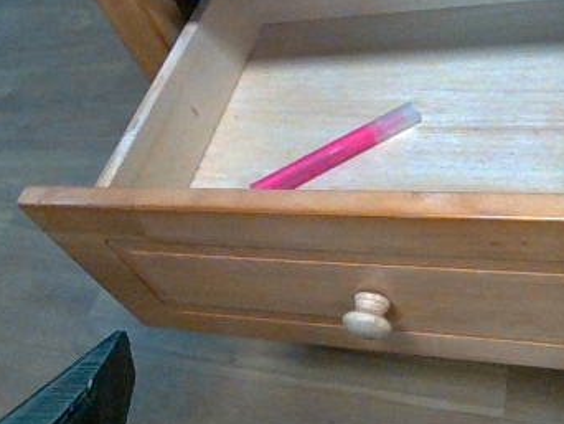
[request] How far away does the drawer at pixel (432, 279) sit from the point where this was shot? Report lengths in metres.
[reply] 0.307 m
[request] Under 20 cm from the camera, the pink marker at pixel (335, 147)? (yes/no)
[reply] no
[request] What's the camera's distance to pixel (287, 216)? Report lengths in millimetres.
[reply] 301 mm
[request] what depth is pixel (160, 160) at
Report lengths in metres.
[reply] 0.449 m
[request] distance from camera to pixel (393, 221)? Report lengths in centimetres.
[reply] 27.9 cm
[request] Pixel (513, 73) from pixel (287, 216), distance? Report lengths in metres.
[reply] 0.236 m
